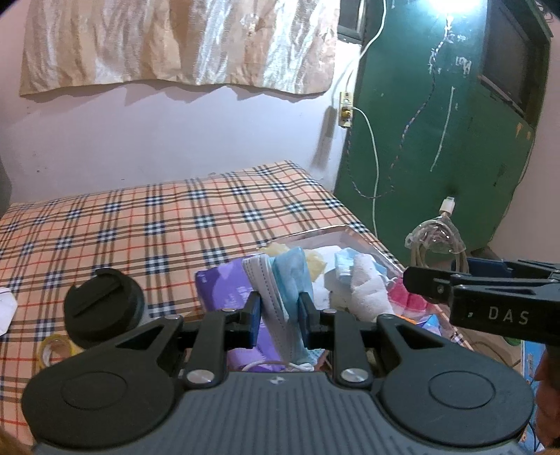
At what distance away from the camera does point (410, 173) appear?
0.840 metres

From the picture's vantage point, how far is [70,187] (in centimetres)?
82.0

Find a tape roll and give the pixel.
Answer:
[56,348]

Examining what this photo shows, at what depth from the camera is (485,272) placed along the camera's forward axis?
159mm

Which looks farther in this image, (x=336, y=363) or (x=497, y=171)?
(x=497, y=171)

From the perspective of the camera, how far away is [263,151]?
3.575 ft

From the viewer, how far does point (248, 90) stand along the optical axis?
0.900 meters

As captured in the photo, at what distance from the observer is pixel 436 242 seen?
172 mm

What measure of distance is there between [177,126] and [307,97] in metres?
0.551

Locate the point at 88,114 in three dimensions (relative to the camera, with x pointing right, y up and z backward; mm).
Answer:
(-711, 467, -697)

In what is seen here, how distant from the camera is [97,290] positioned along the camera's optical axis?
191mm

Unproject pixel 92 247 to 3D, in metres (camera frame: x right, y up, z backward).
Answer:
(-0.333, -0.013, -0.382)

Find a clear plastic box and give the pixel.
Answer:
(350, 238)

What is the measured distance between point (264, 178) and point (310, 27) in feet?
2.312

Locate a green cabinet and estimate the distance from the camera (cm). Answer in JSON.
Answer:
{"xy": [438, 140], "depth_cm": 69.4}

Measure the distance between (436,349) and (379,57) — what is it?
115.3 cm

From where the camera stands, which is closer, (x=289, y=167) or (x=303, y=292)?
(x=303, y=292)

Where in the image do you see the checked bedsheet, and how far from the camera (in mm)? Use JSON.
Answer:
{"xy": [140, 224], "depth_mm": 451}

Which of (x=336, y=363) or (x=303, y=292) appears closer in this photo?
(x=336, y=363)

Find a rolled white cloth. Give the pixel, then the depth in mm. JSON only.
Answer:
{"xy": [368, 284], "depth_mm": 338}

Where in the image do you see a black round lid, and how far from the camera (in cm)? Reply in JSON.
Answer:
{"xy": [102, 301], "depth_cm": 18.4}

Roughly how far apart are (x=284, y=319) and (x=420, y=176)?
2.836ft

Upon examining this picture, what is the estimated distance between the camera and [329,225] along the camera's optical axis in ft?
1.729
